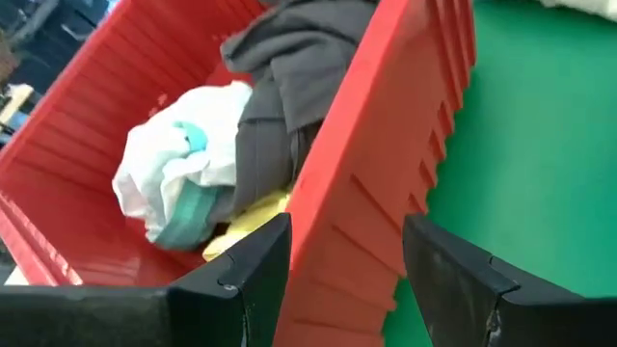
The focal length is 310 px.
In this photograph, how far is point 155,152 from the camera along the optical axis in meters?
0.34

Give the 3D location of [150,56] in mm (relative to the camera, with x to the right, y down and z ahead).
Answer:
(-292, -219, 564)

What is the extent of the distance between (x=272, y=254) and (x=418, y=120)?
0.664 ft

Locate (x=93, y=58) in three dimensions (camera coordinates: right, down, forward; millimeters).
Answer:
(-354, -192, 503)

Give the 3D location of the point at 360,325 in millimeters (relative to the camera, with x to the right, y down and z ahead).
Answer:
(36, 108, 226)

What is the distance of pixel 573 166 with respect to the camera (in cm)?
28.8

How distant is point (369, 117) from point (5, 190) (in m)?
0.47

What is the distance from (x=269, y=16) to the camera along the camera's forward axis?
0.33 meters

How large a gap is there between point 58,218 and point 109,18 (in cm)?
36.4

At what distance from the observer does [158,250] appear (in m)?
0.42

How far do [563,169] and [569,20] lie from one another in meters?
0.19

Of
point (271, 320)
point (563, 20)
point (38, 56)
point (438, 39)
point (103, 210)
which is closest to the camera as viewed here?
point (271, 320)

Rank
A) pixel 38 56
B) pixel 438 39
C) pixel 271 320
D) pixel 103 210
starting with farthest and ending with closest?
pixel 38 56, pixel 103 210, pixel 438 39, pixel 271 320

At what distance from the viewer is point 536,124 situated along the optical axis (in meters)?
0.32

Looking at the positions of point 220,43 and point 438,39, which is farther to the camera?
point 220,43

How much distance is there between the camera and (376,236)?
0.711ft

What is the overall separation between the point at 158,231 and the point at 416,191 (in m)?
0.32

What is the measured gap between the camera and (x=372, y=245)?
0.697 feet

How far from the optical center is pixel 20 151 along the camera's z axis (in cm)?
44.8

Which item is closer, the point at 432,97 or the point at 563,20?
the point at 432,97

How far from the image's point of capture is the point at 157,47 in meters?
0.57

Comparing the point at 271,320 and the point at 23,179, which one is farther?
the point at 23,179

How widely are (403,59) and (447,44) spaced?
0.09 m
